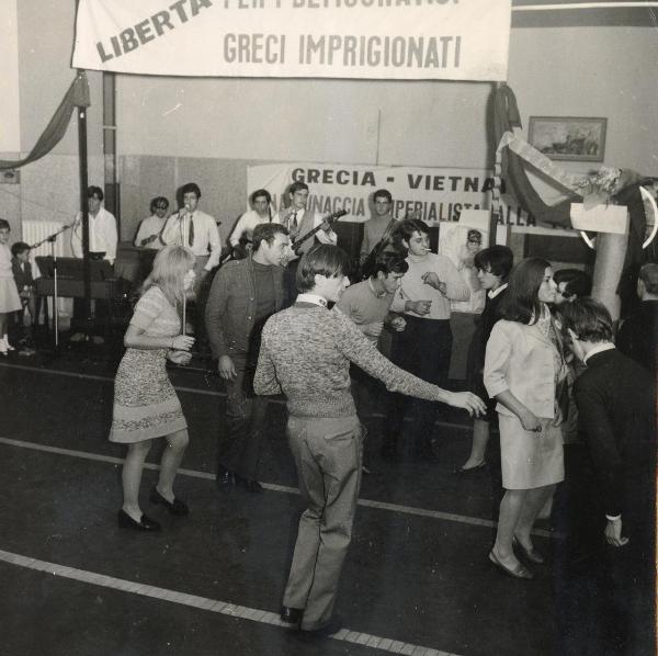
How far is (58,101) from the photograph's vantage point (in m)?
11.8

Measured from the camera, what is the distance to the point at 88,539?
16.3 ft

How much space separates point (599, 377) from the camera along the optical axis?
405 cm

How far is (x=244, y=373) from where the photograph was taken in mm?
5676

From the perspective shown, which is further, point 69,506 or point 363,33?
point 363,33

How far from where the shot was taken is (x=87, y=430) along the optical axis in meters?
7.08

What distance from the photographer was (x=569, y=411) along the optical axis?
539 centimetres

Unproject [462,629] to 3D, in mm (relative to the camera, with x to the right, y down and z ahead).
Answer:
(664, 1500, 4020)

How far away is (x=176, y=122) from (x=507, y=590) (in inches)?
360

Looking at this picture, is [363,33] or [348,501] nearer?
[348,501]

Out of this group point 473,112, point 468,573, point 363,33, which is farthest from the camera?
point 473,112

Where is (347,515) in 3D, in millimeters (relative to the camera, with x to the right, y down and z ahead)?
(84, 865, 3732)

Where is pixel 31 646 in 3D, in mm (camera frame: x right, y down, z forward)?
(-1391, 1488, 3770)

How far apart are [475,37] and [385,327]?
128 inches

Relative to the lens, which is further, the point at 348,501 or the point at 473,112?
the point at 473,112

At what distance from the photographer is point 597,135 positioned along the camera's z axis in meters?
9.79

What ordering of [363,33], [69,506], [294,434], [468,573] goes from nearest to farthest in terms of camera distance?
1. [294,434]
2. [468,573]
3. [69,506]
4. [363,33]

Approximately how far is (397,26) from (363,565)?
18.0 feet

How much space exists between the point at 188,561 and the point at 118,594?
50 cm

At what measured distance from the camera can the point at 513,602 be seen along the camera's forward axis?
4266 mm

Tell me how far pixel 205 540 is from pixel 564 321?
2.51m

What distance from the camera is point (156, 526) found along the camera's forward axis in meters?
5.06

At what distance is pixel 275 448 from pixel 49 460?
1.79 m
